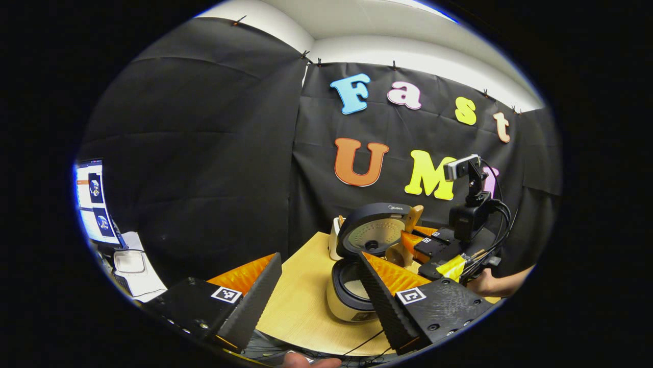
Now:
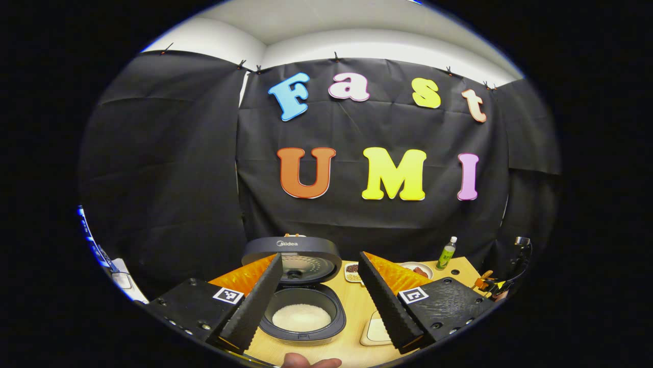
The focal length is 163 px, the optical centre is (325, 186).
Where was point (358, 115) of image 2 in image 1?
[410, 121]
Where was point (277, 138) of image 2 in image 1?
[335, 128]
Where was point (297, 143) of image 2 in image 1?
[354, 136]
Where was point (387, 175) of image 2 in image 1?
[427, 175]
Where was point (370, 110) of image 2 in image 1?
[420, 118]
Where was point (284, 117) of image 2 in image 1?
[345, 111]
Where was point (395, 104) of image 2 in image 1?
[440, 116]
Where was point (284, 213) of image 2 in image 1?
[332, 197]
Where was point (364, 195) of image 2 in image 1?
[406, 189]
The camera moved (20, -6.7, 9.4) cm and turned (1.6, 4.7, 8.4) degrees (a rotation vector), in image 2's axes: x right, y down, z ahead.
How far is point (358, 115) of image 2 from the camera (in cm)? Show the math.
In image 1: (410, 121)
Lens distortion: too large to triangulate
Depth ≈ 75.8 cm
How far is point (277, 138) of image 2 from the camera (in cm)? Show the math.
In image 1: (335, 128)
Lens distortion: too large to triangulate
Depth ≈ 84.0 cm
